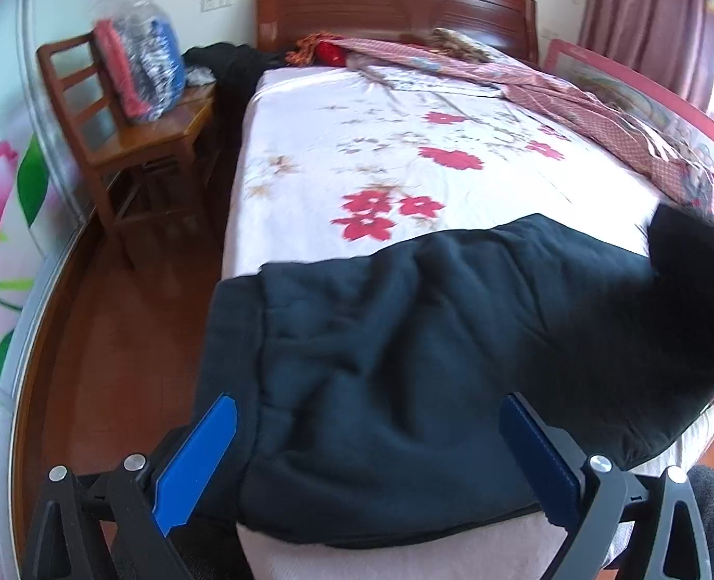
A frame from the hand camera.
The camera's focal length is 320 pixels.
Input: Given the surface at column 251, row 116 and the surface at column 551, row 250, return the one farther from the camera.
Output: surface at column 251, row 116
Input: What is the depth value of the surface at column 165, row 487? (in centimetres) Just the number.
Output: 5.6
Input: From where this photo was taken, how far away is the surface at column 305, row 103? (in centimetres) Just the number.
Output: 63.9
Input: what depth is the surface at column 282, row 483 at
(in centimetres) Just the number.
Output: 11.3
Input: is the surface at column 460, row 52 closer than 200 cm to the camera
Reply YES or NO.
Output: YES
